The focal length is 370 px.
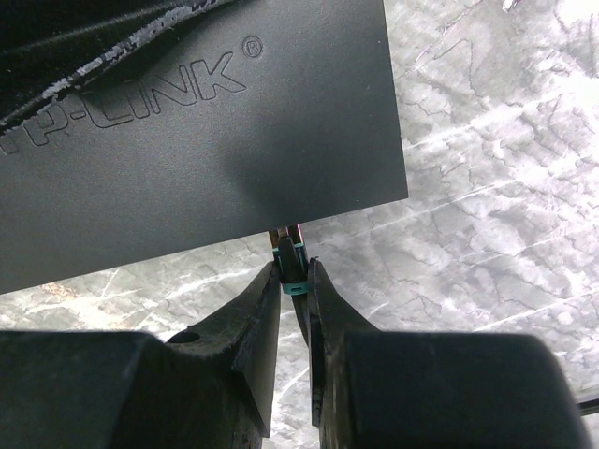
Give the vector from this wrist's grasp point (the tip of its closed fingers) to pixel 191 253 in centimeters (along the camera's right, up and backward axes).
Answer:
(-4.3, 0.5, -0.7)

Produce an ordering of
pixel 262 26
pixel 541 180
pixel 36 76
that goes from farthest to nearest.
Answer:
1. pixel 541 180
2. pixel 262 26
3. pixel 36 76

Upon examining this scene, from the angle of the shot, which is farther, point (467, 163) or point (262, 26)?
point (467, 163)

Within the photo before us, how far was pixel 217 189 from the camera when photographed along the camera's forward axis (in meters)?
0.120

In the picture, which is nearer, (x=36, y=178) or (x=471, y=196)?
(x=36, y=178)

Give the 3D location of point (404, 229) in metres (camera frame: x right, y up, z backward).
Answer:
(0.041, -0.003, -0.155)

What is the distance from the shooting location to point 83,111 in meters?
0.106

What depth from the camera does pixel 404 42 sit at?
0.121 metres

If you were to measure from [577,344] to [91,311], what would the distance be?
0.807ft

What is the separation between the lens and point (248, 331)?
0.079 metres

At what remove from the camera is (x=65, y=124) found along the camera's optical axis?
0.351 feet

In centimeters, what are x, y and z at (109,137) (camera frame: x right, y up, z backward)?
(-5.9, 2.6, -10.9)

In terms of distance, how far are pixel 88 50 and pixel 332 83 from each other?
0.062 meters

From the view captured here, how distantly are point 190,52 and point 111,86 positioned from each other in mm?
25

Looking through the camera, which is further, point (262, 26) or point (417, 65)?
point (417, 65)

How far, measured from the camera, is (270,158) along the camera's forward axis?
11.5 cm

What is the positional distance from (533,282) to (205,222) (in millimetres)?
151

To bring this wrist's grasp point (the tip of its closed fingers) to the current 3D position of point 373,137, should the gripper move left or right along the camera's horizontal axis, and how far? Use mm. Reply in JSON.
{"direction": "right", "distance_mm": 26}

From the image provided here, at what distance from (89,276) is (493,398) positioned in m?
0.170

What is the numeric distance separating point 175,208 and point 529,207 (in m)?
0.140

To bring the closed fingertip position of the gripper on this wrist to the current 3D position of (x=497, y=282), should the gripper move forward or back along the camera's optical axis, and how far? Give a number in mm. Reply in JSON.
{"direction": "forward", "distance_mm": 22}

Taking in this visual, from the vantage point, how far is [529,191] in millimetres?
150

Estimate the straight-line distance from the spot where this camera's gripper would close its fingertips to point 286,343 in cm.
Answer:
5.4

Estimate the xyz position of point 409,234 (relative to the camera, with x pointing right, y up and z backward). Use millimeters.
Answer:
(44, -5, -156)

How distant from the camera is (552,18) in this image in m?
0.120

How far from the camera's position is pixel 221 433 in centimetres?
6.3

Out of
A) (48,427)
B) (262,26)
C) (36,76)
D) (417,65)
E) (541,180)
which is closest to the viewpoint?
(48,427)
